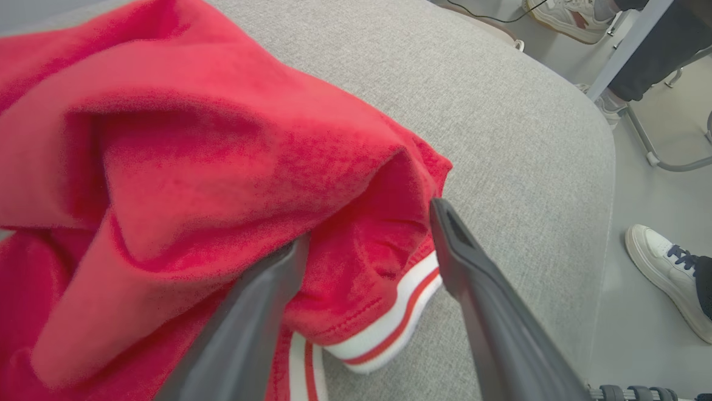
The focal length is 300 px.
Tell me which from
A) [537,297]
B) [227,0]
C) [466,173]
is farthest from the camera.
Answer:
[227,0]

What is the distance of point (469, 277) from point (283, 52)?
0.233 metres

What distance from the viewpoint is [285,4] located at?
290 mm

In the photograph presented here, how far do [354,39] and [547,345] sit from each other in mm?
291

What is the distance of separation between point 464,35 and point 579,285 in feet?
0.986

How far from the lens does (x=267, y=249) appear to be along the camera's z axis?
0.261 ft

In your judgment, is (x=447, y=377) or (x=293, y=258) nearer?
(x=293, y=258)

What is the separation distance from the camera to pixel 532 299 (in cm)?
17.9

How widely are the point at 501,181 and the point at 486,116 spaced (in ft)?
0.236

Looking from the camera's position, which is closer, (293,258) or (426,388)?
(293,258)

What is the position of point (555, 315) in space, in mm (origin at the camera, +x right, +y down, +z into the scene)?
(122, 71, 179)

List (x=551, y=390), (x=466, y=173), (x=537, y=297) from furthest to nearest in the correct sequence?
(x=466, y=173), (x=537, y=297), (x=551, y=390)

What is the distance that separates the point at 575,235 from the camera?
8.58 inches

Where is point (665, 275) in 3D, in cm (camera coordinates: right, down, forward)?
(95.3, 23.3, 86.7)

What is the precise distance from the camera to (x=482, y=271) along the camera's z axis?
7.1 cm

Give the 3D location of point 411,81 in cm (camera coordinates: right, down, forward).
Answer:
(5.0, -10.8, 26.2)

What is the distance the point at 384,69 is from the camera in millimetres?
260

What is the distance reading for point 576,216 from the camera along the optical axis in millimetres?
228

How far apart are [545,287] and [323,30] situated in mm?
280

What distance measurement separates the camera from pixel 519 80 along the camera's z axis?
1.042 feet

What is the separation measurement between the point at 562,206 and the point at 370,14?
10.90 inches

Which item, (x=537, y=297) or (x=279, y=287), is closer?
(x=279, y=287)

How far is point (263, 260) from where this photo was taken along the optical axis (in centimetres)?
7.9
